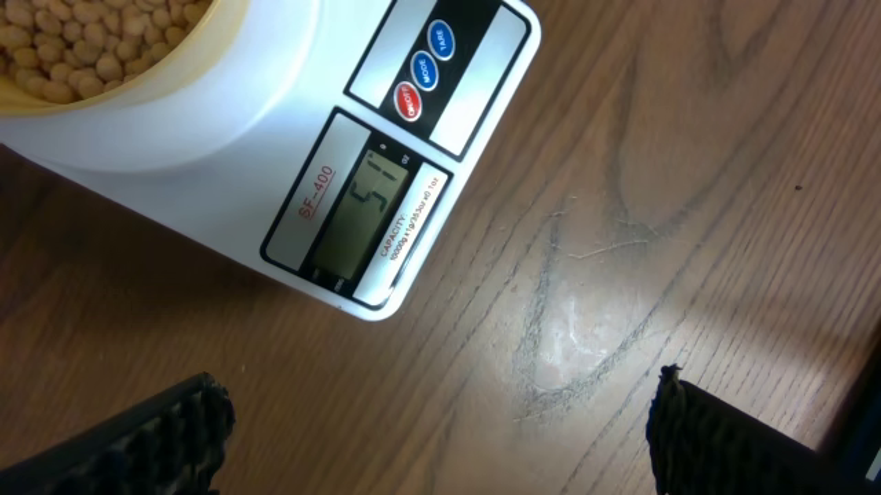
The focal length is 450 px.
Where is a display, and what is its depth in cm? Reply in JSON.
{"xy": [375, 190], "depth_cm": 18.5}
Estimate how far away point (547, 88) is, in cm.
21.0
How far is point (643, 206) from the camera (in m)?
0.22
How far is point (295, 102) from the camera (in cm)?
17.2
